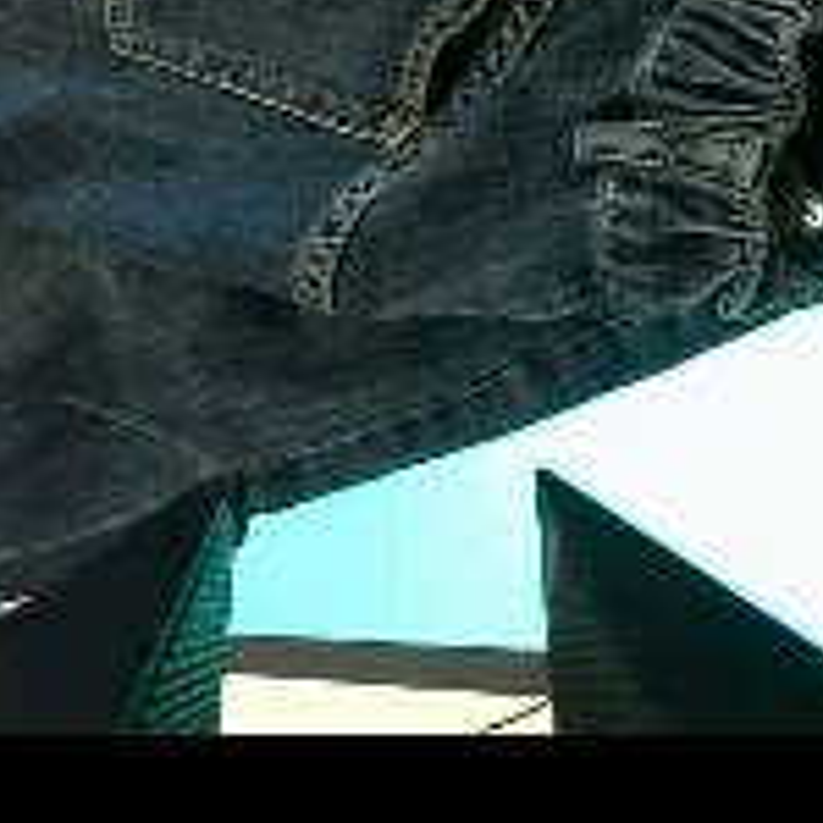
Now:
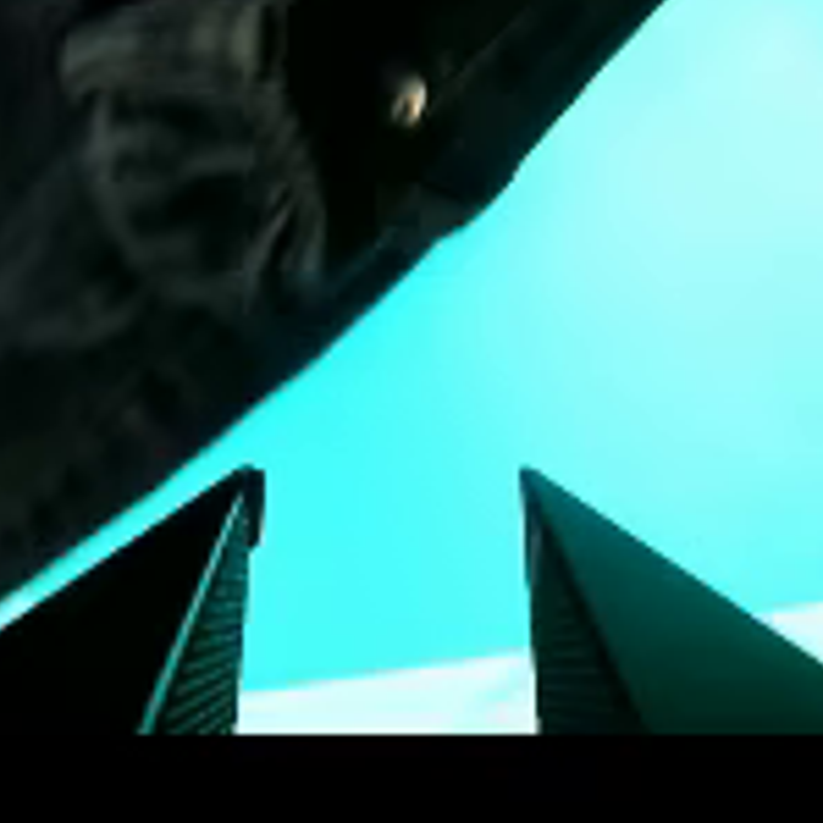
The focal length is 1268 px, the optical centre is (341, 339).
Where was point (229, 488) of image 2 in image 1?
on the gripper
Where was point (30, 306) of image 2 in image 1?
[506, 290]
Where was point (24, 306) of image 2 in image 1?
[502, 289]
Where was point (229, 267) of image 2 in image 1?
[676, 296]
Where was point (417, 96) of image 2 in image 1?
[819, 215]
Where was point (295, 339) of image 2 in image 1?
[658, 349]
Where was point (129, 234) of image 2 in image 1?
[606, 260]
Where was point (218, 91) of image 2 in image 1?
[713, 187]
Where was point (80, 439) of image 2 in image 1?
[457, 385]
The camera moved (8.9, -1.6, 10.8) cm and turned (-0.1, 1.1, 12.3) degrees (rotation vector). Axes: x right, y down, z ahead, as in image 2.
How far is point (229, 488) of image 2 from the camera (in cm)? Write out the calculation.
Match in image 1: it moves with the camera, so can't triangulate
Depth ≈ 15.7 cm
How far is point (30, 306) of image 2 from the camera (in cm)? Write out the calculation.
Match in image 1: (506, 290)
Lens distortion: small
With the camera's turn undone = (506, 290) rotated by (0.1, -1.1, -12.3) degrees = (467, 257)
Parallax in x = 467 - 30 = 437 px
Pixels from centre = 467 - 341 = 126 px
Depth = (focal length × move right - pixels from centre × move ahead) / parallax = (1268 × 8.9 - 126 × 10.8) / 437 = (11285.2 - 1360.8) / 437 = 9924.4 / 437 = 22.7 cm
